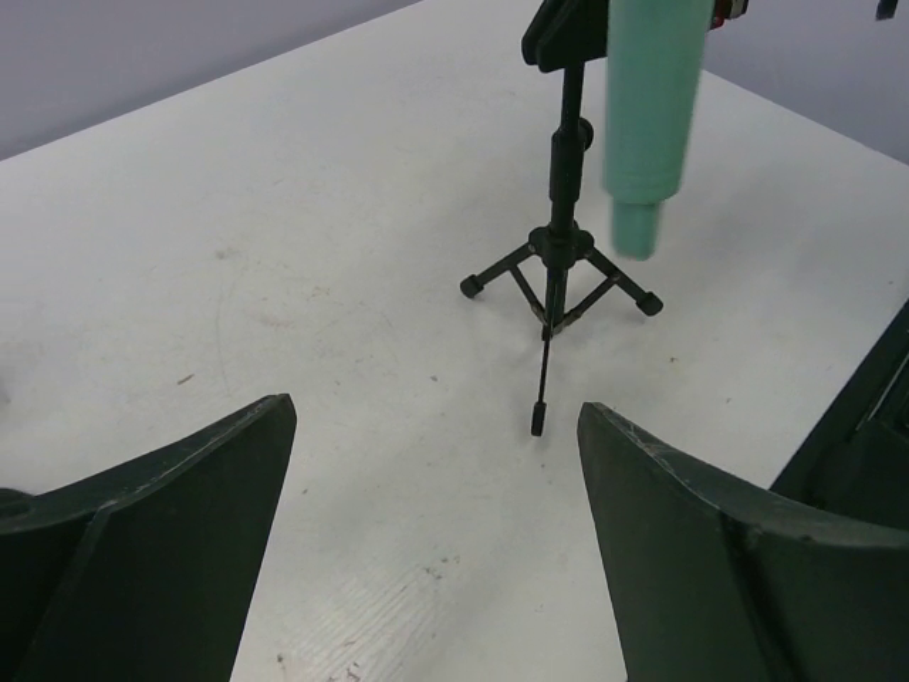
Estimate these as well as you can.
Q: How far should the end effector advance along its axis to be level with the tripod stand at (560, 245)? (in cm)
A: 19.8 centimeters
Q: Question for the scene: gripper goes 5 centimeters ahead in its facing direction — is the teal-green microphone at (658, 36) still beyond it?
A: yes
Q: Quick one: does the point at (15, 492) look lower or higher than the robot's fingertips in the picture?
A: lower
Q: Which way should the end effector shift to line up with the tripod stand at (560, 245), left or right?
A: right
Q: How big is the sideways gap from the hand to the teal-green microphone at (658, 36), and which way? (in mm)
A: right by 71 millimeters
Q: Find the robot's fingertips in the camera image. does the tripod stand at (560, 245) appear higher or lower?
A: higher
